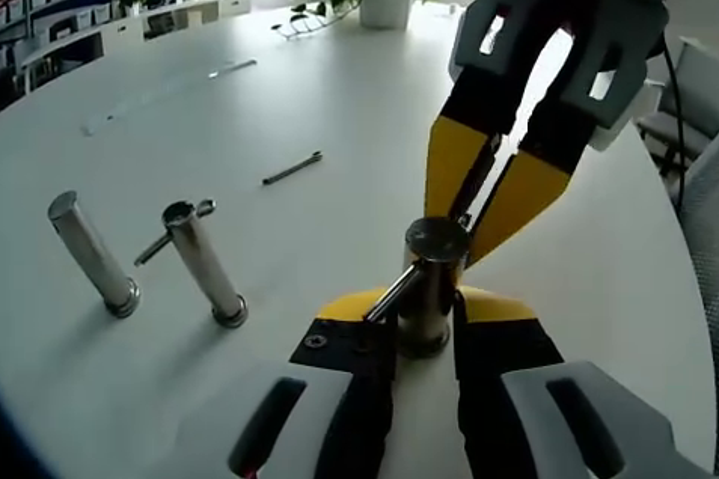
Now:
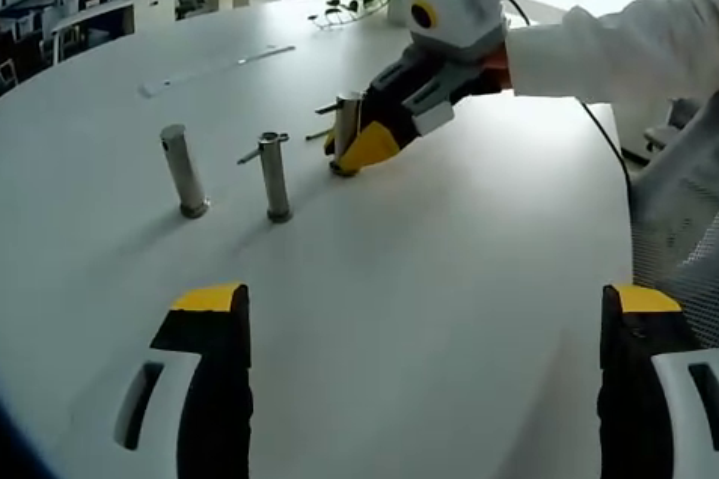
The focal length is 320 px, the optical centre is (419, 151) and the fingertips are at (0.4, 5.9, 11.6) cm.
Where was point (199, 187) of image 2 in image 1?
[118, 274]
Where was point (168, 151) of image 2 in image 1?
[60, 232]
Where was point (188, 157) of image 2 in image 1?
[90, 237]
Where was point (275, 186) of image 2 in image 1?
[208, 278]
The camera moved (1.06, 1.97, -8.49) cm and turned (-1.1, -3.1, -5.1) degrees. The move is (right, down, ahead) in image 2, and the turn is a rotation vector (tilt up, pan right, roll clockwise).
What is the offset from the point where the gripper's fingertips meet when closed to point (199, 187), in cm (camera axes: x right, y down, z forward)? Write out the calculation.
Same point in image 1: (118, 274)
Lens distortion: too large to triangulate
Depth ~ 18.5 cm
Right of the camera ~ -15.5 cm
Down from the camera ~ 2.6 cm
From the fingertips = (right, down, depth) - fingertips = (-15.5, 2.6, 18.5) - (0.4, 5.9, 11.6) = (-15.9, -3.3, 6.9) cm
Between the fingers? no
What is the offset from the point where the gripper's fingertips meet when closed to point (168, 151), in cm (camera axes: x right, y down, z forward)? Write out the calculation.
Same point in image 1: (60, 232)
Lens distortion: too large to triangulate
Depth ~ 15.5 cm
Right of the camera ~ -15.8 cm
Down from the camera ~ 0.0 cm
From the fingertips = (right, down, depth) - fingertips = (-15.8, 0.0, 15.5) - (0.4, 5.9, 11.6) = (-16.2, -5.9, 3.9) cm
Between the fingers? no
